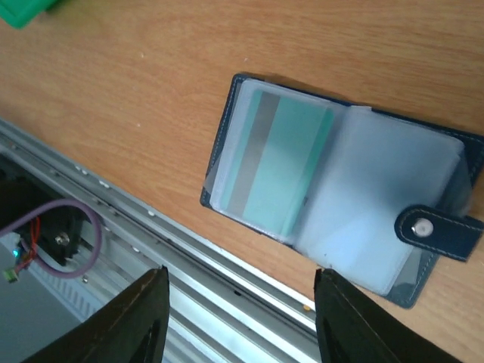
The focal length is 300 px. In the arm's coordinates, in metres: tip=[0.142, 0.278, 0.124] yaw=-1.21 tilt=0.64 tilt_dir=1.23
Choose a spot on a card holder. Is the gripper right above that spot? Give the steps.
Card holder: pixel (288, 159)
Where the gripper would land: (323, 226)
Error right in the picture ≈ -0.021 m
Error up in the picture ≈ 0.041 m
Picture right, in the arm's axes = (cos(yaw), sin(yaw)) = (cos(-1.21), sin(-1.21)) = (0.353, -0.936)
Picture up, in the arm's axes = (-sin(yaw), cos(yaw)) = (0.936, 0.353)
Move = error right · picture right + error up · picture up = -0.021 · (0.353, -0.936) + 0.041 · (0.936, 0.353) = (0.031, 0.034) m
Target = tip + move = (0.142, 0.278) + (0.031, 0.034) = (0.173, 0.312) m
Distance to move = √(0.031² + 0.034²) = 0.046 m
Lined up (within 0.02 m)? 0.046 ≥ 0.02, so no
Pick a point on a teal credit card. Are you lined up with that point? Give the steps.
Teal credit card: pixel (286, 130)
Where the gripper would land: (323, 226)
Error right in the picture ≈ -0.023 m
Error up in the picture ≈ 0.059 m
Picture right, in the arm's axes = (cos(yaw), sin(yaw)) = (cos(-1.21), sin(-1.21)) = (0.353, -0.936)
Picture up, in the arm's axes = (-sin(yaw), cos(yaw)) = (0.936, 0.353)
Move = error right · picture right + error up · picture up = -0.023 · (0.353, -0.936) + 0.059 · (0.936, 0.353) = (0.047, 0.042) m
Target = tip + move = (0.142, 0.278) + (0.047, 0.042) = (0.189, 0.320) m
Distance to move = √(0.047² + 0.042²) = 0.063 m
Lined up (within 0.02 m)? 0.063 ≥ 0.02, so no
